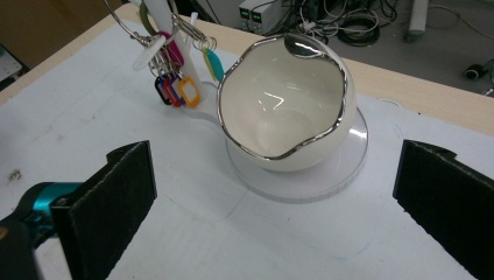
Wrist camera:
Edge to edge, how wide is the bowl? around 12.1 cm
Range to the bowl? around 29.4 cm
